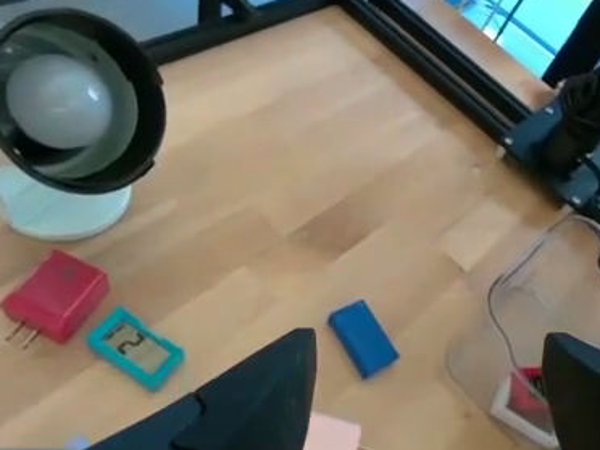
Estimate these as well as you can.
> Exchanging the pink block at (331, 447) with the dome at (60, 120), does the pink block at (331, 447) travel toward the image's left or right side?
left
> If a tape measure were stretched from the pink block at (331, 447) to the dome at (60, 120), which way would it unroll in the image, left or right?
left
